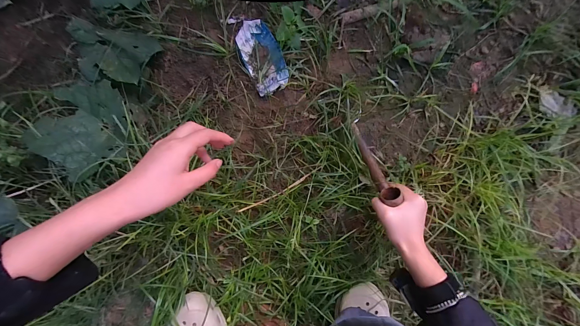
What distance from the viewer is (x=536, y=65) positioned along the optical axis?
533mm

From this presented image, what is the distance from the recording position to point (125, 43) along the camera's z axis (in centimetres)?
51.8

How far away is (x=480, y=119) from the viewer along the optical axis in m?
0.534

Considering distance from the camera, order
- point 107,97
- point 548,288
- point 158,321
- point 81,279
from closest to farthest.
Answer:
point 81,279
point 158,321
point 107,97
point 548,288

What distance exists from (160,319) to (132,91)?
42.9cm

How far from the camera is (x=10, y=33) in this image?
60.8 cm

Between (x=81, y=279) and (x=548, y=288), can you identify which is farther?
(x=548, y=288)

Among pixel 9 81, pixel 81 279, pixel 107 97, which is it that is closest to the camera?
pixel 81 279

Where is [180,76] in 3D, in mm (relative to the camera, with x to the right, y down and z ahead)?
(-238, -188, 566)

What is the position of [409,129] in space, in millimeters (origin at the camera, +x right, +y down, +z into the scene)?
(244, -69, 532)

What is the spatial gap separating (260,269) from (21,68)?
2.332 feet

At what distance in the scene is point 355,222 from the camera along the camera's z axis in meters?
0.519

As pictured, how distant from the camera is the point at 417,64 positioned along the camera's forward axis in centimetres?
53.0

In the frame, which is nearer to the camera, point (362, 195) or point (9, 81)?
point (362, 195)

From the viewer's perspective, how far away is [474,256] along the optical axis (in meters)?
0.504

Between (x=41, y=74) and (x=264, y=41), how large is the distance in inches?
20.54

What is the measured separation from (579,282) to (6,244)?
85.8cm

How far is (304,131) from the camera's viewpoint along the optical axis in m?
0.535

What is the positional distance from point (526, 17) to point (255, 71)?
57.6 cm

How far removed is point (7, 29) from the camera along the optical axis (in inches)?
24.16

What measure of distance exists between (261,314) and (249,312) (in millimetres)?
23

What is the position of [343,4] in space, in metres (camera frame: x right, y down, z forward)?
(0.113, -0.338, 0.551)

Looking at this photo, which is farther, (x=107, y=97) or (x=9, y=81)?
(x=9, y=81)
